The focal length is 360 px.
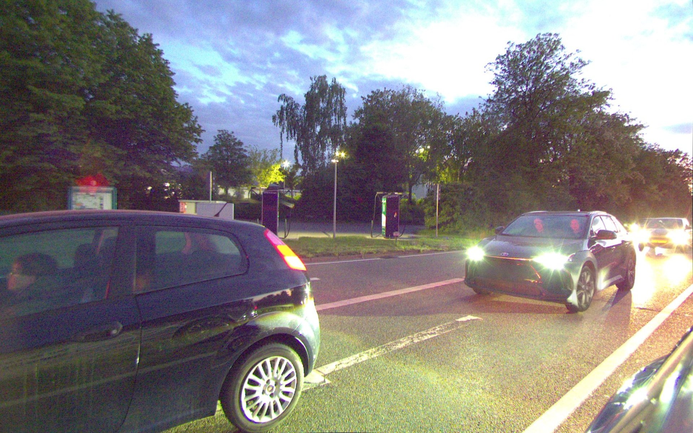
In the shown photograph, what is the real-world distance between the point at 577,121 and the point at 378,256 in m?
32.0

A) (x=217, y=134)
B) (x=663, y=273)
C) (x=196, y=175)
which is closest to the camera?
(x=663, y=273)

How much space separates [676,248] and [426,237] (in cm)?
1115

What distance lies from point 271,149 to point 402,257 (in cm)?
6246

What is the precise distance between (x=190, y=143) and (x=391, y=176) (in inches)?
857

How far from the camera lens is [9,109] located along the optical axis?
1811 cm

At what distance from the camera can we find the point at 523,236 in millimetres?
6477

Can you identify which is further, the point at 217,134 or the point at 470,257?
the point at 217,134

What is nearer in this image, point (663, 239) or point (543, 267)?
point (543, 267)

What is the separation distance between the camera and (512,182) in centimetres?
2724

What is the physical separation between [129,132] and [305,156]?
1494cm

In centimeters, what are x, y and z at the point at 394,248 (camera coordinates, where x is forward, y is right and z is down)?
(1360, 199, 132)

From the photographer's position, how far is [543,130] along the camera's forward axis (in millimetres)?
32589

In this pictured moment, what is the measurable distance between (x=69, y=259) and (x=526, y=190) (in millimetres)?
30632

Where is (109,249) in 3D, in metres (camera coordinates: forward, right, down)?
(2.07, -1.34, 0.21)

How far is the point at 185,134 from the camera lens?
20.6m

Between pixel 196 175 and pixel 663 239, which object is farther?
pixel 196 175

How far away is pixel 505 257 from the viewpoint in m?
5.79

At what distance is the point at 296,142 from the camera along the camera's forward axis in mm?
35655

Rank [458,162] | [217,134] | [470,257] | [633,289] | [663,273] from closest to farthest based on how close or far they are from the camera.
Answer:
[470,257], [633,289], [663,273], [217,134], [458,162]

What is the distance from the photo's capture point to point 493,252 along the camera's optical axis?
594 cm

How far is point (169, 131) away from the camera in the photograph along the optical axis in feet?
66.1

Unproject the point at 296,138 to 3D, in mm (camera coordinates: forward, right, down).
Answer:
(35788, -4561, -7103)
